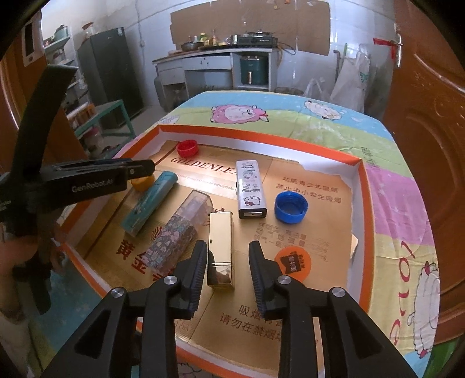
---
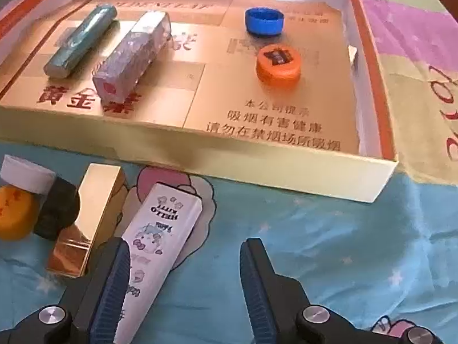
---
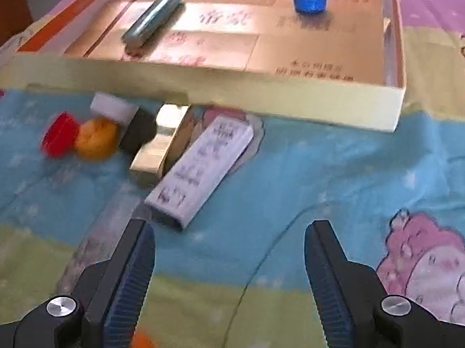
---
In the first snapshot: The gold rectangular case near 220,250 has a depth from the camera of 0.13 m.
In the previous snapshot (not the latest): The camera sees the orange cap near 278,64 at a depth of 0.21 m.
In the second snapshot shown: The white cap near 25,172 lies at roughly 0.16 m from the camera.
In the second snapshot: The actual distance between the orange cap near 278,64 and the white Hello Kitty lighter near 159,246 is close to 0.14 m.
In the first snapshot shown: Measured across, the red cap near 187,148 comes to 0.03 m.
